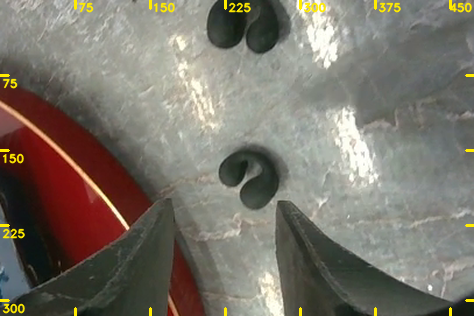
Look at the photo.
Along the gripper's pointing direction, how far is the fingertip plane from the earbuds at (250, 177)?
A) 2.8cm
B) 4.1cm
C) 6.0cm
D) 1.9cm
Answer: B)
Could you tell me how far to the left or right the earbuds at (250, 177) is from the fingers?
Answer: 1.1cm to the right
